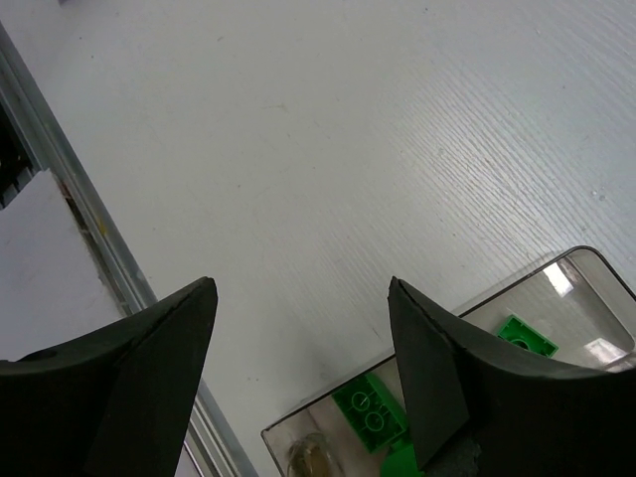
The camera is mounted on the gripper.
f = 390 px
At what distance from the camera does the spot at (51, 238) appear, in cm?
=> Depth: 42.1 centimetres.
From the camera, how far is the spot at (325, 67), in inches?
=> I'd estimate 12.8 inches.
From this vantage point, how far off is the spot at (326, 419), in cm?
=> Approximately 30.3 centimetres.
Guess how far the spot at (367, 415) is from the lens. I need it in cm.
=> Approximately 27.0 centimetres.
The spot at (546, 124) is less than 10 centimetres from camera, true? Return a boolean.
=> False
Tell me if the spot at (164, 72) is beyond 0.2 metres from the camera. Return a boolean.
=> True
